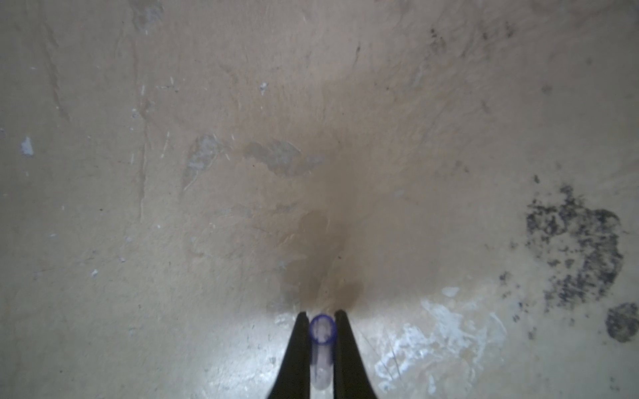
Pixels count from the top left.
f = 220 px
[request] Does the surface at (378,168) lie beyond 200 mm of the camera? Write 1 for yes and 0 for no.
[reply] 0
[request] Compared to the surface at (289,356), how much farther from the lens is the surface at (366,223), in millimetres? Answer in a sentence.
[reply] How much farther the surface at (366,223) is than the surface at (289,356) from the camera: 41 mm.
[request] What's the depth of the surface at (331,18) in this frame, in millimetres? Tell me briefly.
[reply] The surface at (331,18) sits 108 mm from the camera.
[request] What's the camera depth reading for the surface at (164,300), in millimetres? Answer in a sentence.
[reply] The distance between the lens and the surface at (164,300) is 112 mm.
